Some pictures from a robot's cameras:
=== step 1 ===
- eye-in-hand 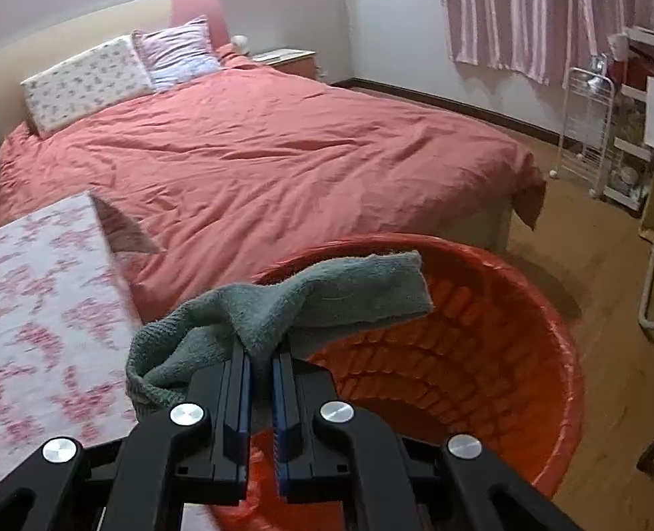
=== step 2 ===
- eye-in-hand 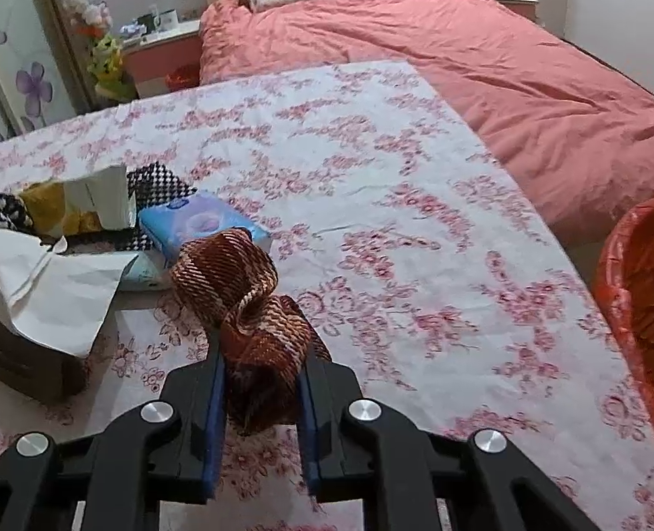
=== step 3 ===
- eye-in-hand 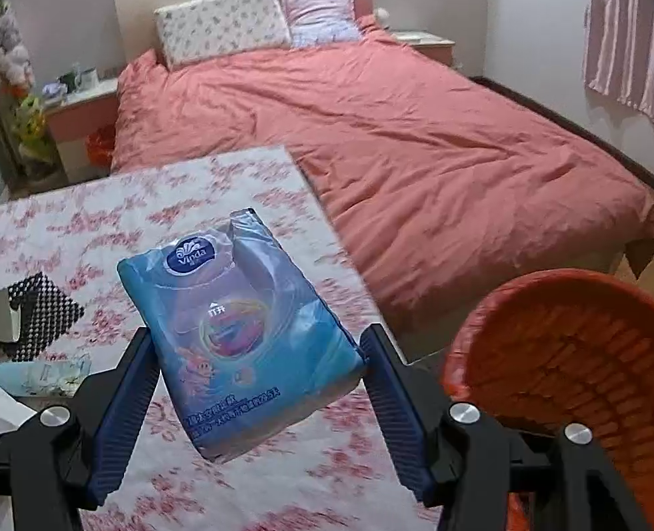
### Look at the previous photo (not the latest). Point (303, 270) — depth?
Roughly 0.240m.

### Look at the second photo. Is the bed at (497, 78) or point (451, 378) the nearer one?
Point (451, 378) is nearer.

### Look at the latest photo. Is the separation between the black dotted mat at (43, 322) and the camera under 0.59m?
Yes.

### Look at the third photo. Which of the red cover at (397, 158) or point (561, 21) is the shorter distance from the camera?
The red cover at (397, 158) is closer.

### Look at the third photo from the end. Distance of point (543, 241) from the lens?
Approximately 1.472m.

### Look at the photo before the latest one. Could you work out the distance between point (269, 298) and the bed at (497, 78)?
My estimate is 1.160m.

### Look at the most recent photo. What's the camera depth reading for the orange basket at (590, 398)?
Close to 0.381m.

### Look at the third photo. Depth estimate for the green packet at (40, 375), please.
I'd estimate 0.231m.

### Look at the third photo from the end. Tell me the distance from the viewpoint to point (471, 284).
Roughly 0.340m from the viewpoint.

